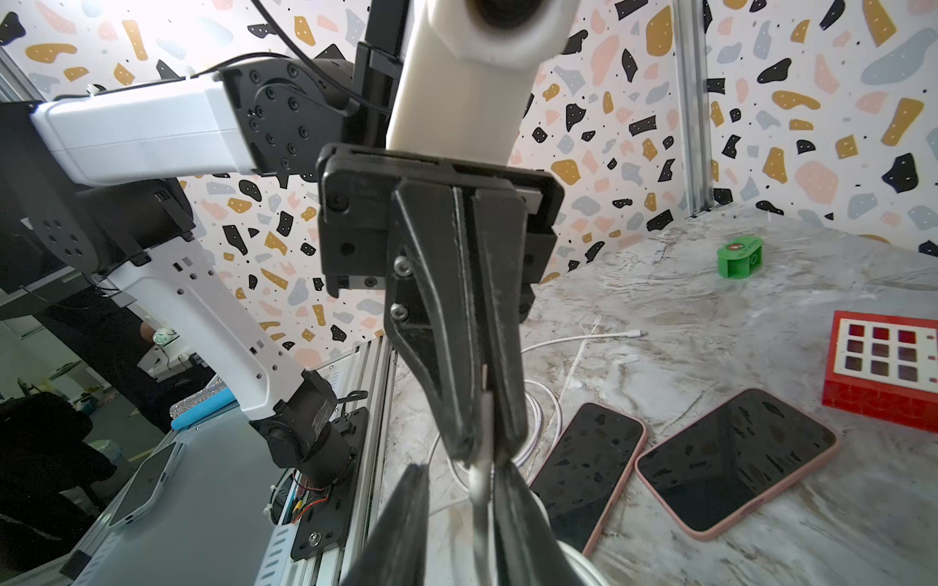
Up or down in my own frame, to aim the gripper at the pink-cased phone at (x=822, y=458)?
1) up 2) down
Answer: 2)
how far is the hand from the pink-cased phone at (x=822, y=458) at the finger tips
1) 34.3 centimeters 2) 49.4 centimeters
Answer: 1)
